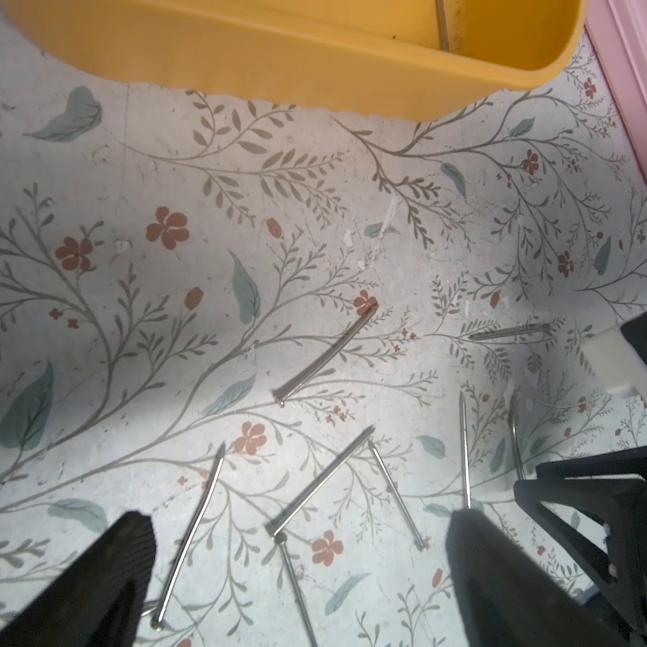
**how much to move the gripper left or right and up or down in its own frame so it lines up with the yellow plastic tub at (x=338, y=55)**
Right by 0.6 inches and up by 4.3 inches

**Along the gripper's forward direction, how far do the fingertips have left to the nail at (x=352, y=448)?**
3.2 inches

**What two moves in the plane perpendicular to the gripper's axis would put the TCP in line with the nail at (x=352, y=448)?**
Right by 1.2 inches and down by 2.1 inches

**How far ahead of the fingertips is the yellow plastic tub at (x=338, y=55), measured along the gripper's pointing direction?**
3.4 inches

